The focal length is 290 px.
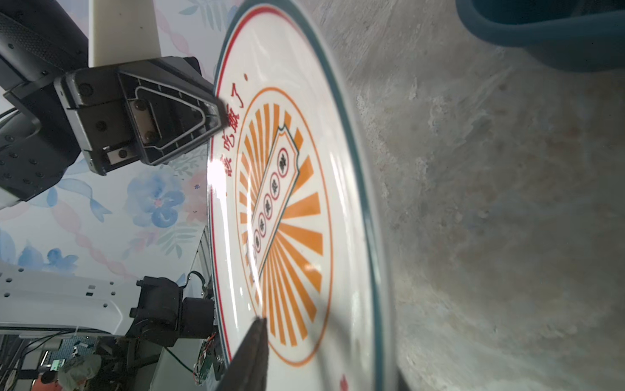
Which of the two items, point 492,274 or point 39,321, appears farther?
point 39,321

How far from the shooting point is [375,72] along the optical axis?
0.319 meters

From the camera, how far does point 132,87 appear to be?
6.99 inches

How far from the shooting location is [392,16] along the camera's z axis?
31.5 cm

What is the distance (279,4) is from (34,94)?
0.861 ft

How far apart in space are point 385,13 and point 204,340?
55.6 centimetres

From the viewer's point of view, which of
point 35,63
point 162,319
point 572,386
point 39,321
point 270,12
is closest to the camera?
point 270,12

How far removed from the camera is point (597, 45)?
0.110m

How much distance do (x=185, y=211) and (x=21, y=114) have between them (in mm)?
557

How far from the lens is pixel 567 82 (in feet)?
0.547

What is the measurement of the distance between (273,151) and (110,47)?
149mm

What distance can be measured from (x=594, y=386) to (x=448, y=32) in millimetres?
240

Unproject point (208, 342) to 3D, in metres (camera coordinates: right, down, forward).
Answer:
(-0.176, 0.230, 0.501)

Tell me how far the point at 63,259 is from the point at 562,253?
888mm

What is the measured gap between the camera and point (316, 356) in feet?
0.294

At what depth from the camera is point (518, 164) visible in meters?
0.180

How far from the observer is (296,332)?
0.342 feet

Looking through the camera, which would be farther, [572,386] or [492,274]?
[492,274]

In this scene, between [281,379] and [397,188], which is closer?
[281,379]

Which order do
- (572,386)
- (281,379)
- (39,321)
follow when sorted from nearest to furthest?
(281,379)
(572,386)
(39,321)

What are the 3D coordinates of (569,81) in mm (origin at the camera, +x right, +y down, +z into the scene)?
(151, -63, 166)

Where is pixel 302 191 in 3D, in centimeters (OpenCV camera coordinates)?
(-0.4, -0.2, 9.9)

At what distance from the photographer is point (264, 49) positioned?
108 millimetres
